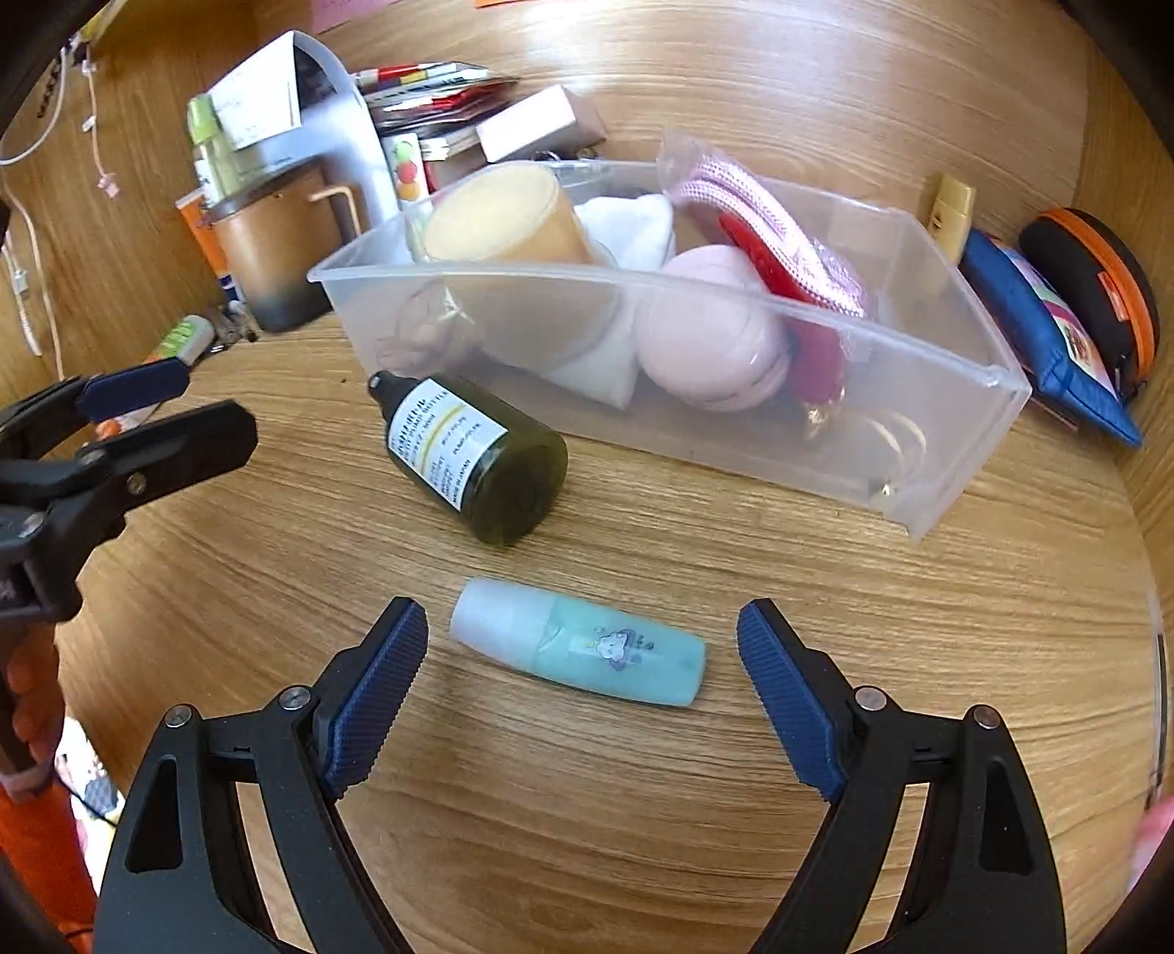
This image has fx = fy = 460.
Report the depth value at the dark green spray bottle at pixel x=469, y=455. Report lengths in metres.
Around 0.125 metres.
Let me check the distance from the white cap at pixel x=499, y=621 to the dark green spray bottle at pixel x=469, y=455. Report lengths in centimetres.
They're about 4.7 centimetres apart.
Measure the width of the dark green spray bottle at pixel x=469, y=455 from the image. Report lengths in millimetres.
I'd estimate 36 millimetres.
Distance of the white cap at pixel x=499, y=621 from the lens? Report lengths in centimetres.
12.1 centimetres or so.
